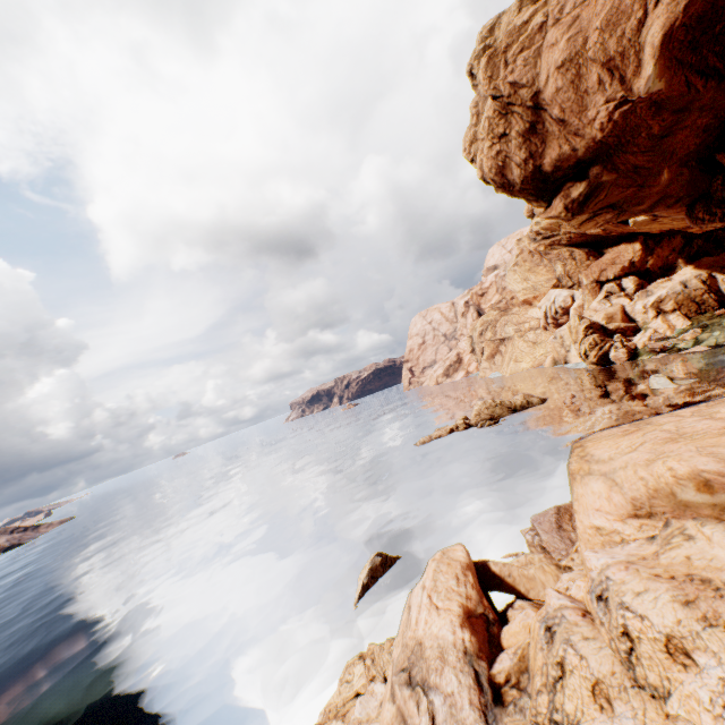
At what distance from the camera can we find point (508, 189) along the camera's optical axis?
1305 inches

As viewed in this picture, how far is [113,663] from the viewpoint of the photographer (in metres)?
21.9

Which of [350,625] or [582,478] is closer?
[582,478]

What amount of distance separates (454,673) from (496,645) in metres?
1.10

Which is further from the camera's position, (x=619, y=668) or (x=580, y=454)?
(x=580, y=454)

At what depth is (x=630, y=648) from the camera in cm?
481

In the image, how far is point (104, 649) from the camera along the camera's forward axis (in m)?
24.0

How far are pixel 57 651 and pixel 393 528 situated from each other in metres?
26.1

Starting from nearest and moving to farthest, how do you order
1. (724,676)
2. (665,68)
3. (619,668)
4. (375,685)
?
(724,676)
(619,668)
(375,685)
(665,68)

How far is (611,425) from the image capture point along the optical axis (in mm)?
29922

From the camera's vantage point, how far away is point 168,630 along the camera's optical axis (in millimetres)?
23422

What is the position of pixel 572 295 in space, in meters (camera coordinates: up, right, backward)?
(12.97, 40.43, -69.75)

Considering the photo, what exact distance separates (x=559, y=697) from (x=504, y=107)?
120 feet

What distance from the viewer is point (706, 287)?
1893 inches

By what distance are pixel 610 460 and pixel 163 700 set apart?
22.3 meters

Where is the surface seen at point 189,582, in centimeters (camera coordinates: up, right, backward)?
(-1816, -1424, -2988)

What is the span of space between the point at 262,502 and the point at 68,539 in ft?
205

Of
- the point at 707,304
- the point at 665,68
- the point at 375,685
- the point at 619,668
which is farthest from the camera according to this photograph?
the point at 707,304

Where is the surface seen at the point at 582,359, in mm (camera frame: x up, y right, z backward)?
(449, 34968, -57531)

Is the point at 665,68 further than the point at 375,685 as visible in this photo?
Yes

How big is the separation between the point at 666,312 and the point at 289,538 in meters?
56.5

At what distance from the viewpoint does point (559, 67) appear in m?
24.7

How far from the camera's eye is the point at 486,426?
4372 cm
